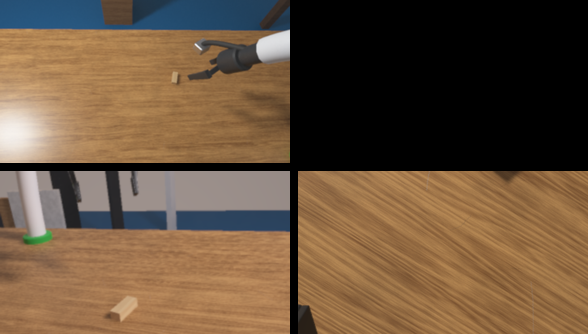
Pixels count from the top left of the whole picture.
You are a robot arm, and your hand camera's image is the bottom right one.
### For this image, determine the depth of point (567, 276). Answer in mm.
265

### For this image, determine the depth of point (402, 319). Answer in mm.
280

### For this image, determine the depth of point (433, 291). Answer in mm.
275

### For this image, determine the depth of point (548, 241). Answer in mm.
263

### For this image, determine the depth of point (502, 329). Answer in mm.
274

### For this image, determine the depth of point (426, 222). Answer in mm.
270

